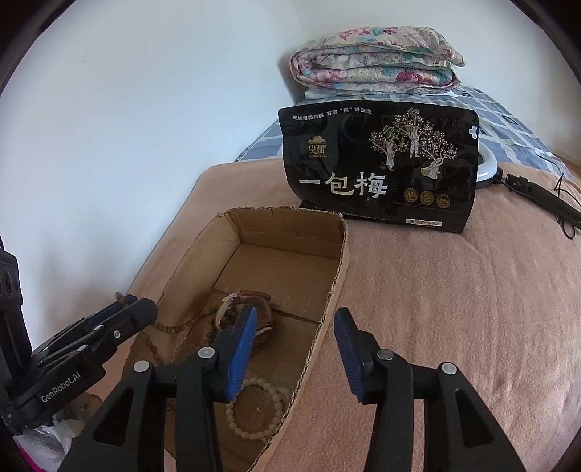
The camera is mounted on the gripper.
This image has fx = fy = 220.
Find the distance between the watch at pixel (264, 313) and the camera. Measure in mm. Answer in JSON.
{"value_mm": 216}
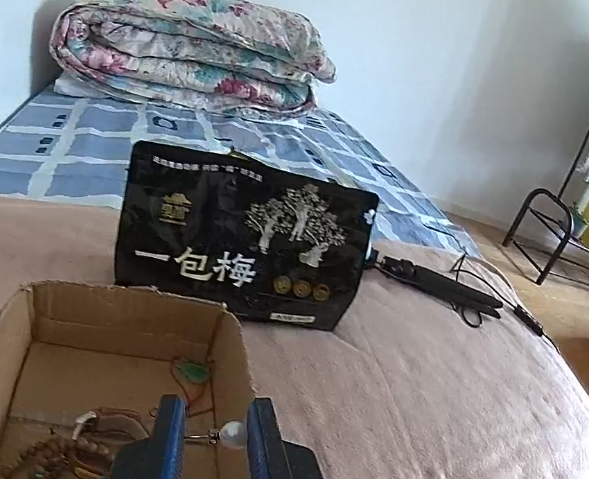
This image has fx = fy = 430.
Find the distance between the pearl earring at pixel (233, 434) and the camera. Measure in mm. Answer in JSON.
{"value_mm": 114}
